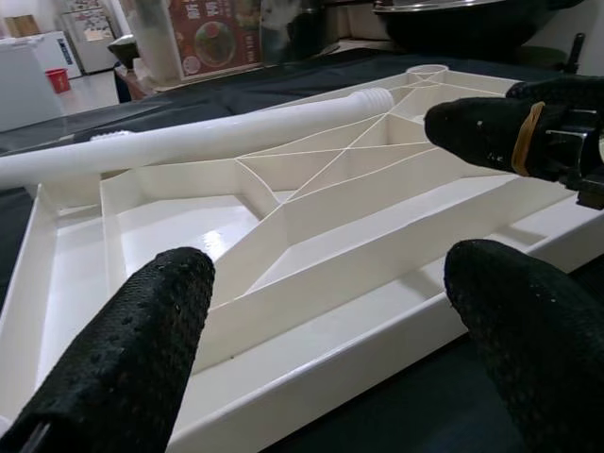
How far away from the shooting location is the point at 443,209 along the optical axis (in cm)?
20.2

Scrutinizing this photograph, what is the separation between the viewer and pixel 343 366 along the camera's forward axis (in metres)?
0.146

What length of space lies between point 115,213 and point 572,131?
1.020ft

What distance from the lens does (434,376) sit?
170 millimetres

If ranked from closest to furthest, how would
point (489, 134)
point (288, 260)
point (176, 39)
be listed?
1. point (489, 134)
2. point (288, 260)
3. point (176, 39)

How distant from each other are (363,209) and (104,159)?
8.47 inches

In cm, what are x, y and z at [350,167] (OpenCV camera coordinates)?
(3.6, -4.9, 30.5)

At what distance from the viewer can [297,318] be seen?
185 millimetres

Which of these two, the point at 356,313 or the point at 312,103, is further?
the point at 312,103

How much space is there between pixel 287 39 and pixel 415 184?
71.3cm

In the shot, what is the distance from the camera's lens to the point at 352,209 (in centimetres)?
26.3

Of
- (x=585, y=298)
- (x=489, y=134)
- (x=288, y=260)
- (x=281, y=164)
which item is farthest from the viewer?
(x=281, y=164)

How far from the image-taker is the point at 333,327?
184 millimetres

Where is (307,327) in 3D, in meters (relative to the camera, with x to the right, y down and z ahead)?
(0.001, 0.048, 0.185)

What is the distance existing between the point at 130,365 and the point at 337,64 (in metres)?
0.834

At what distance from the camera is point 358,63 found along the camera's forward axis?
79.6cm

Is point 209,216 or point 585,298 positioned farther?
point 209,216

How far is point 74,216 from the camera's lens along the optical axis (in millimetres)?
327

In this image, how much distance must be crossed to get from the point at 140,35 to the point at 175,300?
3.055ft

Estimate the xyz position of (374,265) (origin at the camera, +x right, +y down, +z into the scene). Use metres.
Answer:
(0.035, 0.019, 0.195)

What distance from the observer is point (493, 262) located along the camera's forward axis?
8.2cm

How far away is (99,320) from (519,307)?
0.261ft

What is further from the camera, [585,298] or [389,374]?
[389,374]
